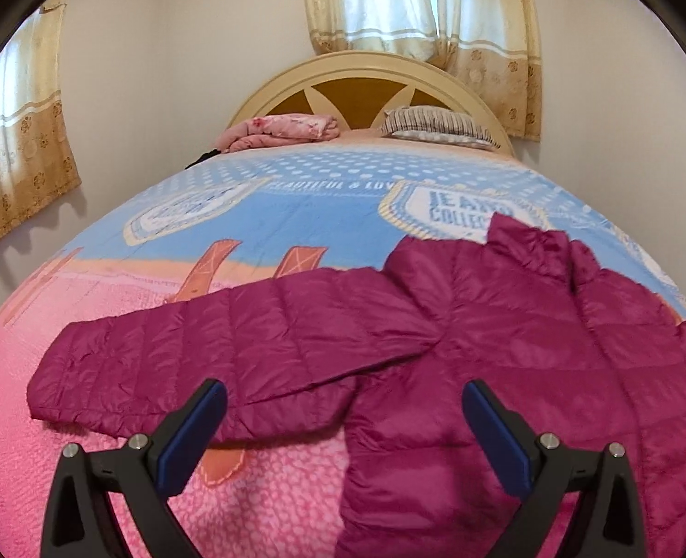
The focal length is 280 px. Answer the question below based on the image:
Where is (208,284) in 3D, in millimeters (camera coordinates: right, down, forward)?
(-145, 4, 279)

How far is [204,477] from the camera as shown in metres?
0.115

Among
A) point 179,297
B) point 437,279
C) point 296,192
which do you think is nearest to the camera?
point 437,279

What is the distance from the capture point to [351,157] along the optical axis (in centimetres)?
80.4

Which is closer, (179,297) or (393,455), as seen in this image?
(393,455)

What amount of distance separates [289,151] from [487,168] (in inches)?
27.18

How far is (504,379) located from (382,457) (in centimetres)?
9.3

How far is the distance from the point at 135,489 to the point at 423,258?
9.65 inches

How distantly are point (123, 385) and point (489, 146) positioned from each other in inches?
59.68

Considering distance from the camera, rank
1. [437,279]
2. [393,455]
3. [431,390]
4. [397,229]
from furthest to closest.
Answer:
[397,229] > [437,279] > [431,390] > [393,455]

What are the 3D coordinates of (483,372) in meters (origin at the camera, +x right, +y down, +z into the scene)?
(0.089, 0.057, 0.154)

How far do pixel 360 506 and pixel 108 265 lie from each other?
1.541ft

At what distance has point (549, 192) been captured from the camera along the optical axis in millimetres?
611

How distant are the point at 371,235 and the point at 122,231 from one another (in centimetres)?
52.0

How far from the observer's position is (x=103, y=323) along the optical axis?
7.92 inches

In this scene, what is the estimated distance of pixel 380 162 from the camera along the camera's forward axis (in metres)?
0.741

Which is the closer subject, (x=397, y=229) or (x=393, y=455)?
(x=393, y=455)

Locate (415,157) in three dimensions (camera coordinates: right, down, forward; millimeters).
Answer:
(228, -387, 816)

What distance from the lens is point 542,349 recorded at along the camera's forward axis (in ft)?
0.550

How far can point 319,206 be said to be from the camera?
17.61 inches

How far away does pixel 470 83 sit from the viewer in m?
1.242

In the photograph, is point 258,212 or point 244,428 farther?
point 258,212

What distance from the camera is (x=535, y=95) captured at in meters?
1.133
